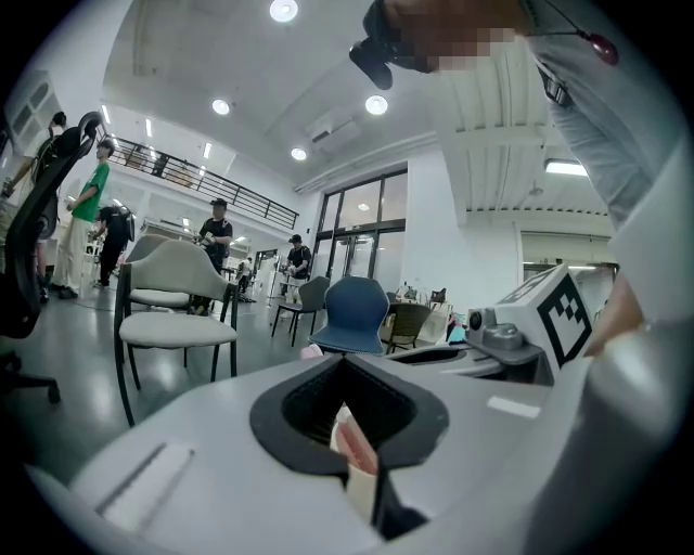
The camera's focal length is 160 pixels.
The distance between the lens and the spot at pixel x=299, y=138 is 444cm.
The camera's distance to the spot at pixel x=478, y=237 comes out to 264cm.
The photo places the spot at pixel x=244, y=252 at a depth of 742cm.
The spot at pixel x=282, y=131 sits 418cm from the camera.
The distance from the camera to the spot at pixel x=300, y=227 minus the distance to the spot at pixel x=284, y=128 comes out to 221cm.
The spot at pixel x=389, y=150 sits 389cm from the camera.
